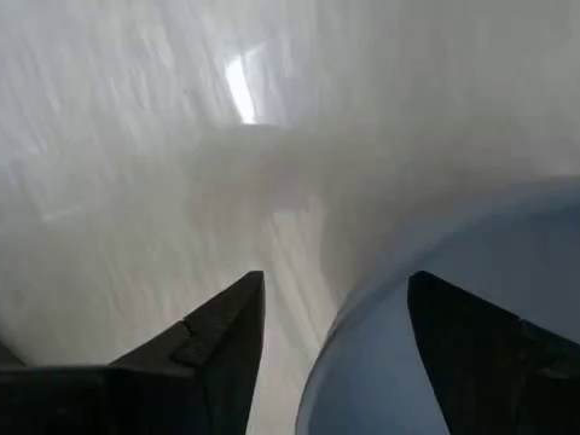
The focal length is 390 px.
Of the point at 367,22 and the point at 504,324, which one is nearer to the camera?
the point at 504,324

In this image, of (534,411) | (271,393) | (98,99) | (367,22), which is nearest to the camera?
(534,411)

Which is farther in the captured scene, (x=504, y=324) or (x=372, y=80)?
(x=372, y=80)

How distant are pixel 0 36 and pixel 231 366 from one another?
0.540 feet

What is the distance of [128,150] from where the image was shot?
161 mm

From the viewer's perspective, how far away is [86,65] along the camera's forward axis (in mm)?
155

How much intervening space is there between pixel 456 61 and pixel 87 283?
7.07 inches

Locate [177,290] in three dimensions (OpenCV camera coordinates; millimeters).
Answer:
(-51, 33, 177)

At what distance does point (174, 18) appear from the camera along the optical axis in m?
0.146

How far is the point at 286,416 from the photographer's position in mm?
188

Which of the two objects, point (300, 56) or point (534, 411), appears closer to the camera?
point (534, 411)

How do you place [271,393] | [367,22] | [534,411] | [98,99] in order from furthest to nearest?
1. [271,393]
2. [98,99]
3. [367,22]
4. [534,411]

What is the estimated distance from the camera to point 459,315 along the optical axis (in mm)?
77

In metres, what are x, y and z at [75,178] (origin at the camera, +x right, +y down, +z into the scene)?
(-0.091, -0.017, 0.168)

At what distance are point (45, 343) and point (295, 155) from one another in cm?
15.6

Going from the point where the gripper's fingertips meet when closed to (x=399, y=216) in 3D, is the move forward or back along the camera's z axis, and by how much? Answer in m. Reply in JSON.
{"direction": "forward", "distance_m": 0.044}

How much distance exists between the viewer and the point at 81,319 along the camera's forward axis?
0.188m

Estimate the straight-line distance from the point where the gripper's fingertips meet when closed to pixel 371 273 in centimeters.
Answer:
5.5

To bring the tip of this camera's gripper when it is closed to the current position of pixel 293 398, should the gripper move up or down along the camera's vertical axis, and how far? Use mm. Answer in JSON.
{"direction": "down", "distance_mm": 66}

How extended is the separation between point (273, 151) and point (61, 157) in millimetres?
91

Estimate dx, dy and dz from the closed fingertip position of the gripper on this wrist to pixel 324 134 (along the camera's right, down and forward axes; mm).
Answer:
(0, -51, 39)

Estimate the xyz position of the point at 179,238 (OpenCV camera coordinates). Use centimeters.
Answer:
(-4.7, 0.9, 16.9)

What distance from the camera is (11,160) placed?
0.557 ft

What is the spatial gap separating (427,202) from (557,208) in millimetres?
48

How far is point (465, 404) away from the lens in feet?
0.246

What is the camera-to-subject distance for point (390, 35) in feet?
0.441

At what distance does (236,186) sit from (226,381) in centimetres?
9.9
